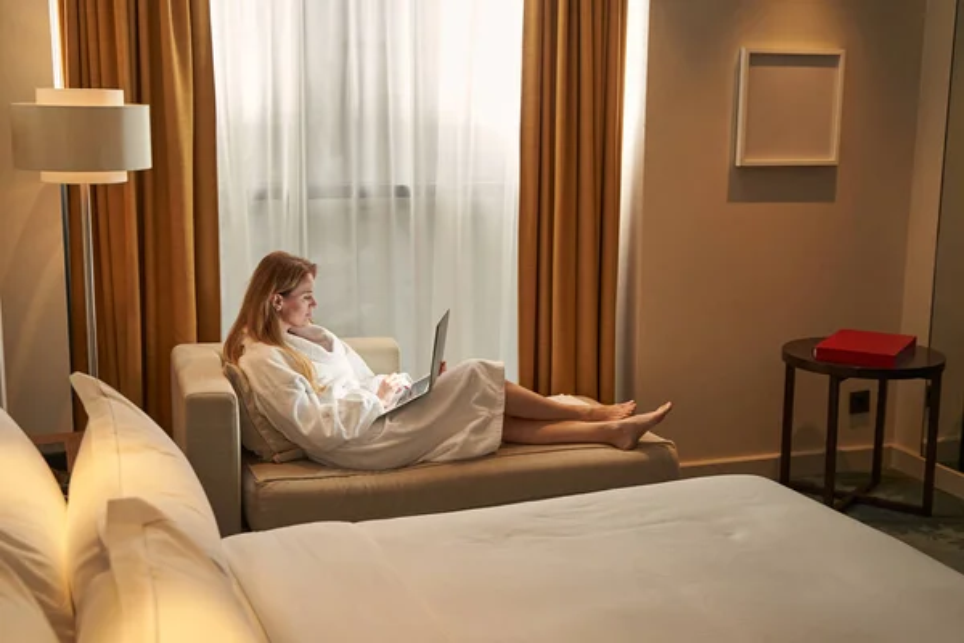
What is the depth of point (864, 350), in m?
4.145
